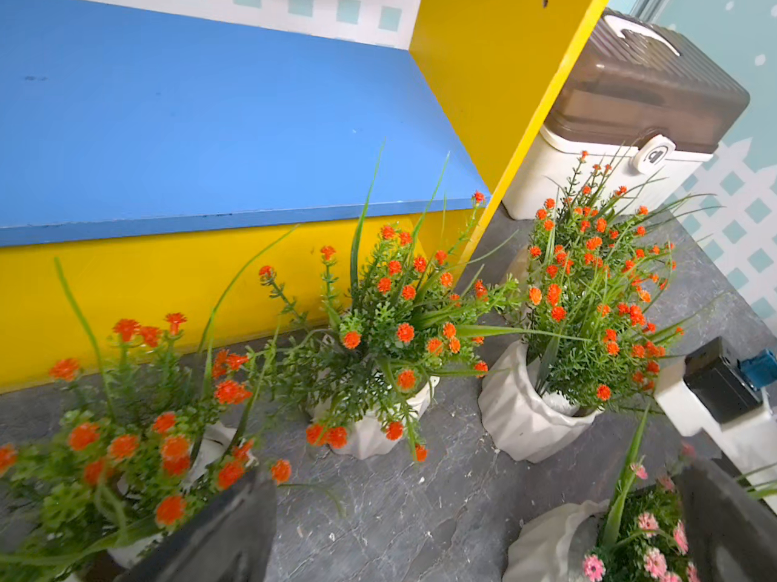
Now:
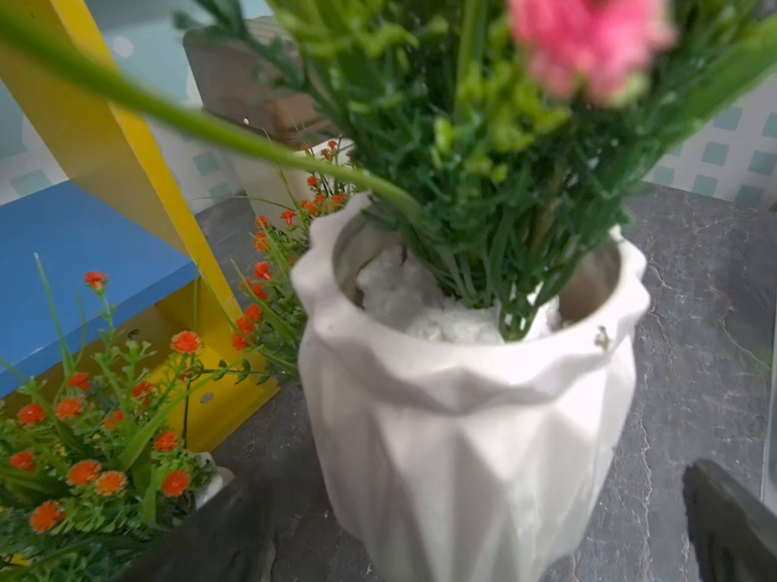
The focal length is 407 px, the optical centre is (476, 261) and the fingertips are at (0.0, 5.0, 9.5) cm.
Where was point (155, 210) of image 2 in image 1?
[495, 151]
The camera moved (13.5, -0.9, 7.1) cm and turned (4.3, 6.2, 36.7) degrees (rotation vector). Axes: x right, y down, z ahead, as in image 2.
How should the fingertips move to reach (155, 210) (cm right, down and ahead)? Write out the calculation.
Same point in image 1: (495, 151)
Lens distortion: small
With the camera's turn undone = (495, 151) rotated by (-4.3, -6.2, -36.7) degrees = (394, 204)
Parallax in x = 394 - 155 = 239 px
Pixels from centre = 394 - 476 = -82 px
Depth = (focal length × move right - pixels from centre × move ahead) / parallax = (407 × 13.5 - (-82) × 7.1) / 239 = (5494.5 - (-582.2)) / 239 = 6076.7 / 239 = 25.4 cm
Right of the camera ≈ -20.1 cm
Down from the camera ≈ -3.0 cm
Offset = (right, down, depth) - fingertips = (-20.1, -3.0, 25.4) - (0.0, 5.0, 9.5) = (-20.1, -8.0, 15.9) cm
Would closing now pinch that exact spot? no
